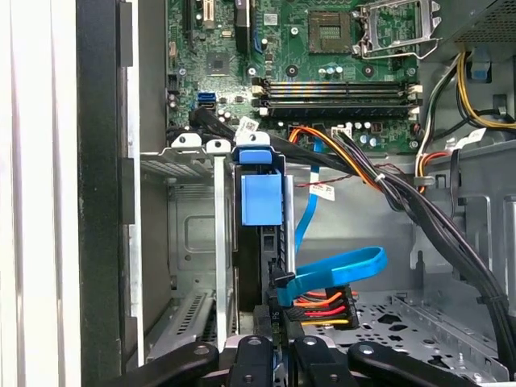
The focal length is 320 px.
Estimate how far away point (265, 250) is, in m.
0.17
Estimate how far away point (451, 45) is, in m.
0.29
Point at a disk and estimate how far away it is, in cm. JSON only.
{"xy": [260, 243], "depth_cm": 17.1}
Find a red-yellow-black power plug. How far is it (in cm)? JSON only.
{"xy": [322, 306], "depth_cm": 17.3}
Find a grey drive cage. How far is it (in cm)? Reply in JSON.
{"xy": [189, 234], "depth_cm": 31.7}
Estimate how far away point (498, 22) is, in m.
0.26
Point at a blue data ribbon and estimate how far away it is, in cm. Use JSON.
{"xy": [339, 270], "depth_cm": 18.2}
